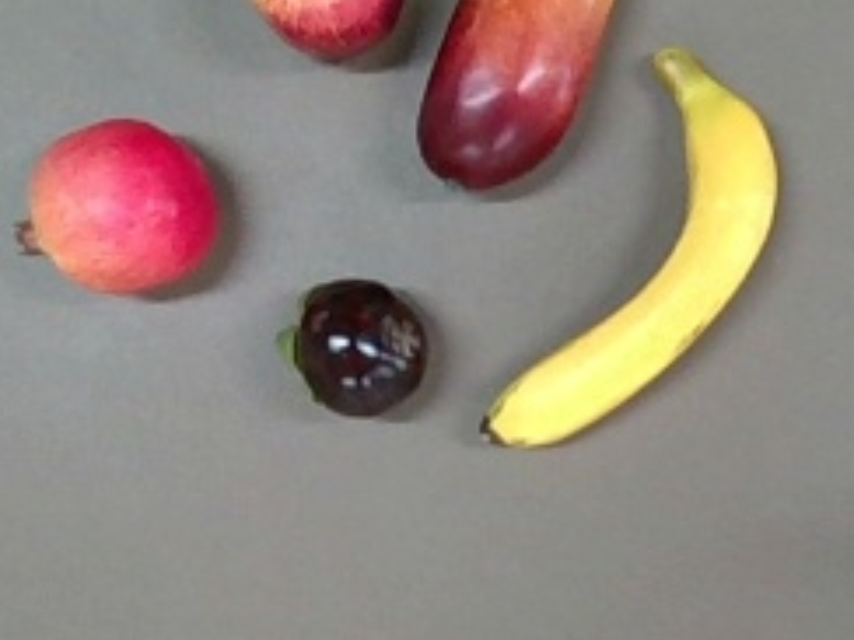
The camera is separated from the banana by 590 millimetres.
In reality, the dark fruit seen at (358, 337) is 55 millimetres wide.
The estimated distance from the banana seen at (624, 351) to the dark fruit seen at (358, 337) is 115 millimetres.
